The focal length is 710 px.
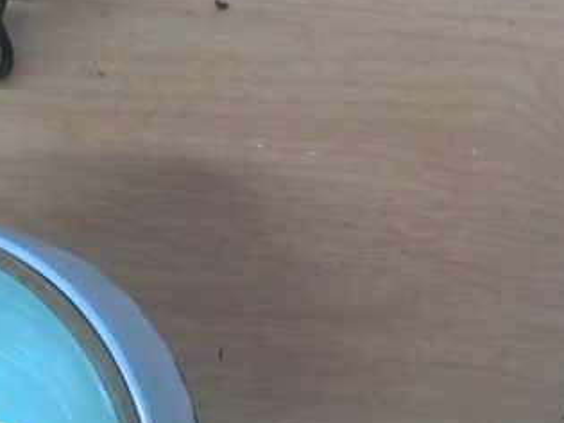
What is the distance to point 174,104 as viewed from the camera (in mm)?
260

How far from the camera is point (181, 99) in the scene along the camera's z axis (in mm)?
261

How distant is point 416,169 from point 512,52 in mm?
59

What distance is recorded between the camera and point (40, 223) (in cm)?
24.7

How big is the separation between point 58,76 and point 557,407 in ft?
0.698

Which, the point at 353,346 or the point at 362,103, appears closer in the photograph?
the point at 353,346

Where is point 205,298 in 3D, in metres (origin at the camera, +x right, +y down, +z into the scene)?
(-0.027, 0.030, 0.242)

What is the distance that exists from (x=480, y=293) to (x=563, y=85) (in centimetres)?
8.5

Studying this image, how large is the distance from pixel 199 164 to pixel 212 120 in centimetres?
1.7

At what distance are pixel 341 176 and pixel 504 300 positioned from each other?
0.235ft

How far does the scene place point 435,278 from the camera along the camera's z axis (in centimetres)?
24.7

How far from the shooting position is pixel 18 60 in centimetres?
26.2

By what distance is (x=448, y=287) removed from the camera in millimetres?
246

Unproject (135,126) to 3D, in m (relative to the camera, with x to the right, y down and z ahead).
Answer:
(-0.053, -0.030, 0.257)

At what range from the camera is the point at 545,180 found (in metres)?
0.257

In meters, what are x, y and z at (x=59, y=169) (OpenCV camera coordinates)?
(-0.079, -0.015, 0.252)

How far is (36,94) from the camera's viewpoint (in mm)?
259

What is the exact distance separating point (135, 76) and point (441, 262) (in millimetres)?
130

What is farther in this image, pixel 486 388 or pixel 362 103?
pixel 362 103

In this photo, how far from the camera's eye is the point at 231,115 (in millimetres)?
260
